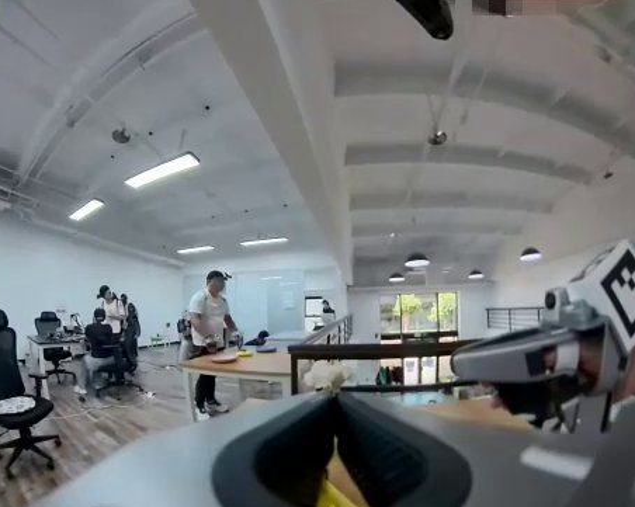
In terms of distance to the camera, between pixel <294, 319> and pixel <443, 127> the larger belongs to pixel <294, 319>.
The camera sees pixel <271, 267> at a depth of 6.0 m.
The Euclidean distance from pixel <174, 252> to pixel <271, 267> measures 2.9 m.
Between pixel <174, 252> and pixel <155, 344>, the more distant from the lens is pixel <174, 252>.
